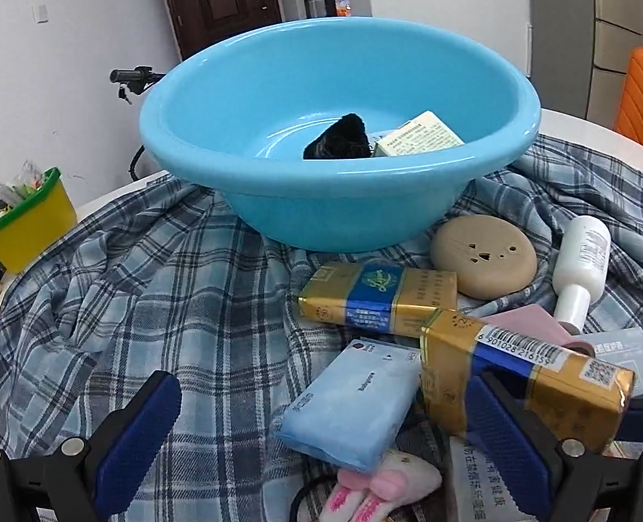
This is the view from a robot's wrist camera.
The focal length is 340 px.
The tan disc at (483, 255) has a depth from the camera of 22.0 cm.
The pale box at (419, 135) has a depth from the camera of 23.0 cm.
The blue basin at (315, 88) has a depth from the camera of 35.7 cm.
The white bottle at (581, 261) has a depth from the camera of 17.1 cm.
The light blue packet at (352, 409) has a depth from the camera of 12.4 cm.
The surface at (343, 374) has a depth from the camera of 14.2 cm.
